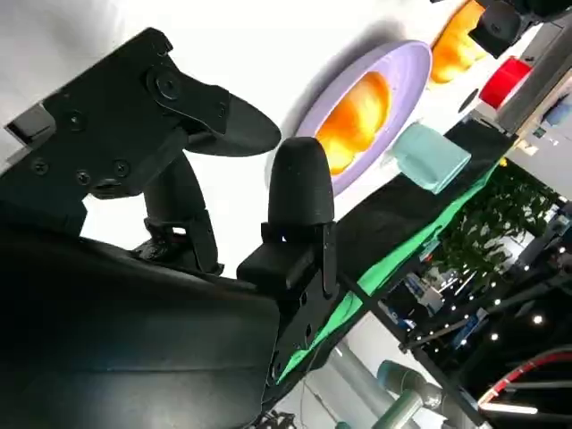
* **closest between the pale teal mug and pixel (x=85, y=21):** Pixel (x=85, y=21).
* **white desk pixel:** (x=241, y=54)
* **lilac plate visible:** Yep.
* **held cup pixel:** No held cup in this image.
* **depth at pixel (x=495, y=260):** 155.0 inches.
